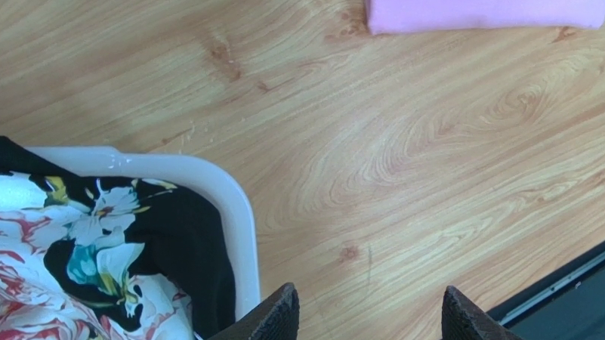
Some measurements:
sideways offset of the white plastic basket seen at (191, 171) from fingertips:
0.088 m left
end effector to the white plastic basket axial:
0.094 m
